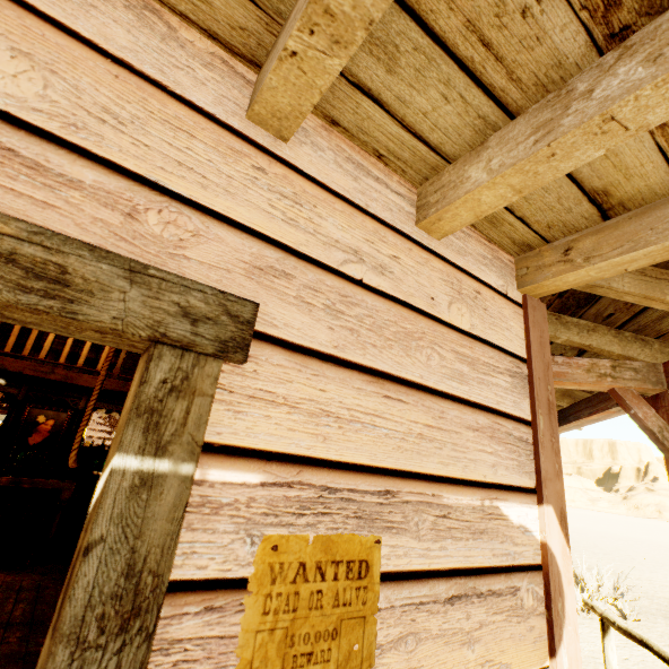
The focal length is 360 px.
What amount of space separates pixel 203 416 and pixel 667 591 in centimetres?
1724

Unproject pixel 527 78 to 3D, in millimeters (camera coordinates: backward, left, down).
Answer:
(-971, -532, -707)

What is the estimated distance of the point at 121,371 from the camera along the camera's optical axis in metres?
10.4

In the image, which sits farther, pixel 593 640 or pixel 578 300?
pixel 593 640

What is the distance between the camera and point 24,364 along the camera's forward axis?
24.6ft

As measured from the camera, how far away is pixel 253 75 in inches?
41.5

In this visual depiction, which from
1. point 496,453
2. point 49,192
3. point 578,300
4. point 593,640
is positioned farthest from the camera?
point 593,640

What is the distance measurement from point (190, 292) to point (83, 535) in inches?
19.6

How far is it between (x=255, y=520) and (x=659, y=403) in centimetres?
274

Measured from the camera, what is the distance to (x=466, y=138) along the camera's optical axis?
1.17 m

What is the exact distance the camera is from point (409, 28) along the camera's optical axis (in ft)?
2.95

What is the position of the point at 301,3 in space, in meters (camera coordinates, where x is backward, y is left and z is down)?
(-0.79, 0.07, -0.74)

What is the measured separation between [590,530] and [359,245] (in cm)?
4195

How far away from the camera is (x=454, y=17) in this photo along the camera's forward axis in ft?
2.83

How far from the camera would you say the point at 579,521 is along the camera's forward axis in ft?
142

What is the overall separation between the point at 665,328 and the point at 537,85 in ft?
6.90

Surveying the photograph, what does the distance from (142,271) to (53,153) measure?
0.95 feet

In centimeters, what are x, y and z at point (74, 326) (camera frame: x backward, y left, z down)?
(-70, 49, -2)

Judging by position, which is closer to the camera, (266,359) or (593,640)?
(266,359)

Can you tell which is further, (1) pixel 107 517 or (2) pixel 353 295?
(2) pixel 353 295

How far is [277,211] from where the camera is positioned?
3.27 feet

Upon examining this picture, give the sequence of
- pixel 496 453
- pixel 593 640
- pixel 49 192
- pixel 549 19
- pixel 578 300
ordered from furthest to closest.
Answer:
1. pixel 593 640
2. pixel 578 300
3. pixel 496 453
4. pixel 549 19
5. pixel 49 192

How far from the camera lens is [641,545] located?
24.9 metres
